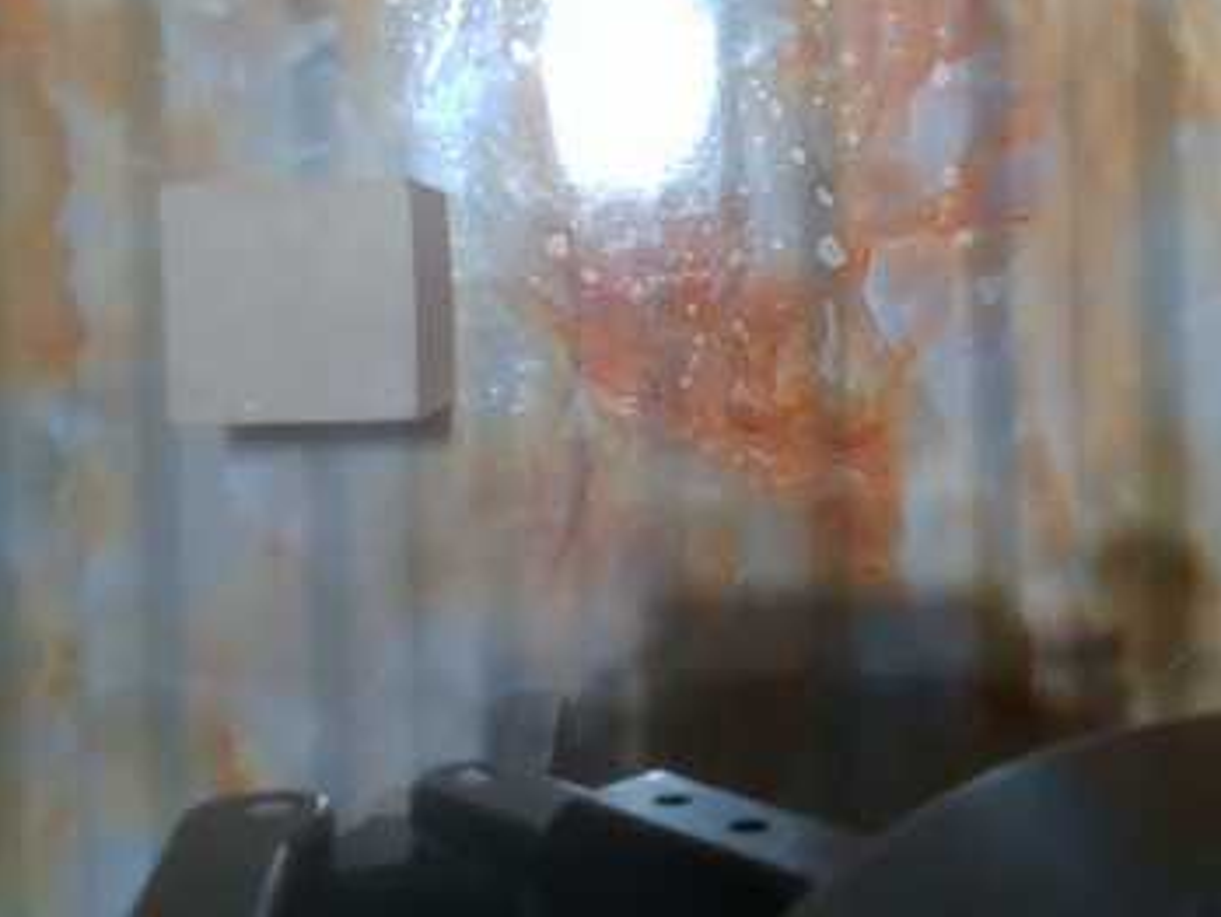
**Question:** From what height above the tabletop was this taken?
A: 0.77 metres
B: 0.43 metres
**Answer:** B

